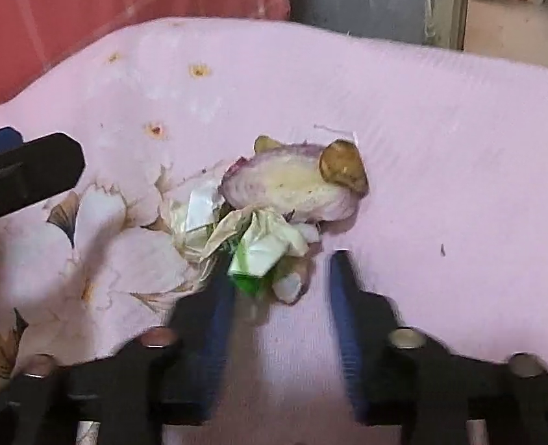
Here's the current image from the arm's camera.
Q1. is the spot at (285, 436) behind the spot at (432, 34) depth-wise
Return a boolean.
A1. False

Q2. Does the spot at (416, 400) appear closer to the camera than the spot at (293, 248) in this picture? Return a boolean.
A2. True

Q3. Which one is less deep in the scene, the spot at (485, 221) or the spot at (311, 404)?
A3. The spot at (311, 404).

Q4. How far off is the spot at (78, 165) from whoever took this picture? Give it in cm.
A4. 11.8 cm.

